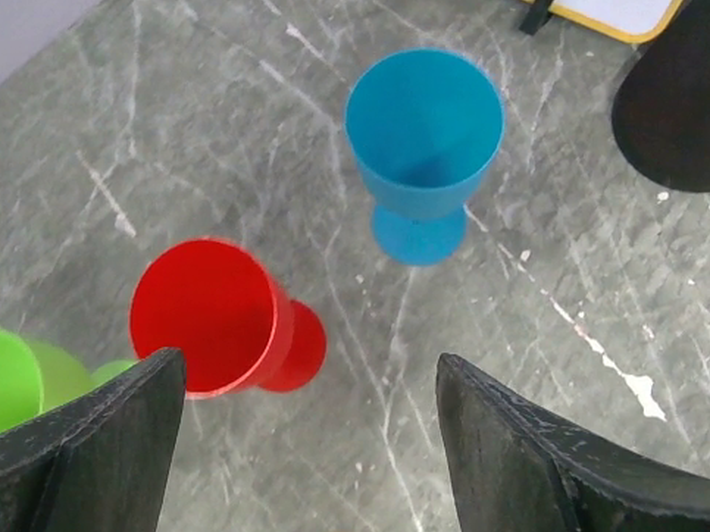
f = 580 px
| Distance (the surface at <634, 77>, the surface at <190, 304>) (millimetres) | 376 |
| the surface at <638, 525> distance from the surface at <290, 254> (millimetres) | 418 |
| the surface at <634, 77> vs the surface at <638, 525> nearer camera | surface at <638, 525> |
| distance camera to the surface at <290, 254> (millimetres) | 472 |
